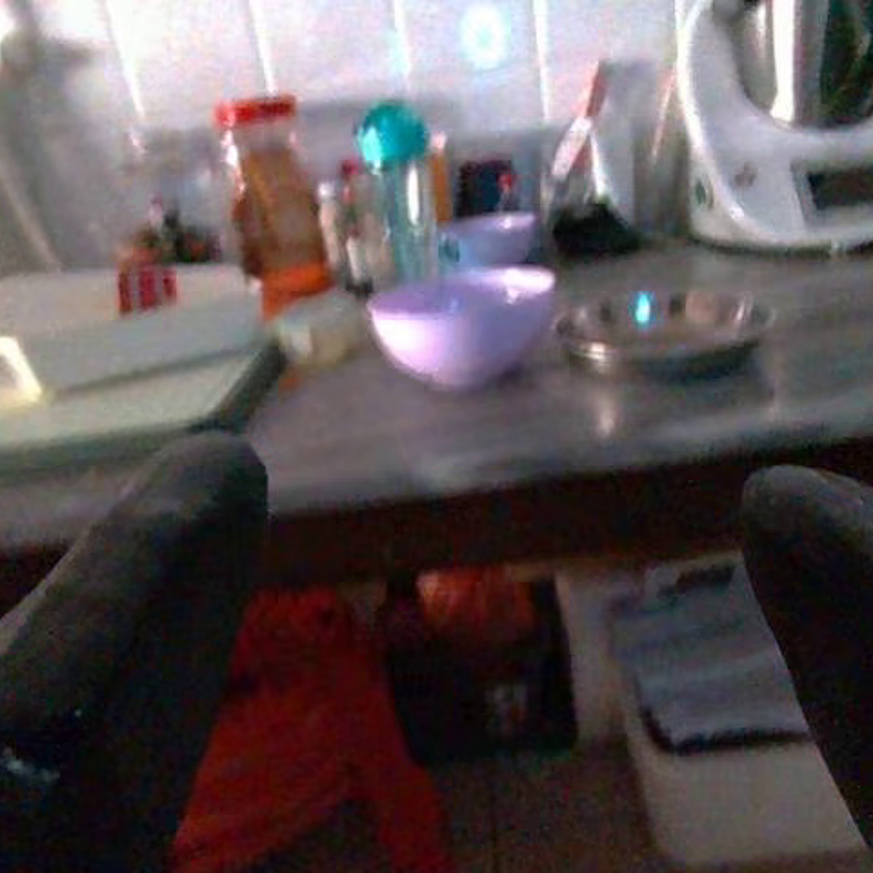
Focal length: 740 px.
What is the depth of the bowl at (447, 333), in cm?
50.5
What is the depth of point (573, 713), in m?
1.051
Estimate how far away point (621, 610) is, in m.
0.965
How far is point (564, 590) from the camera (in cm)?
97.7
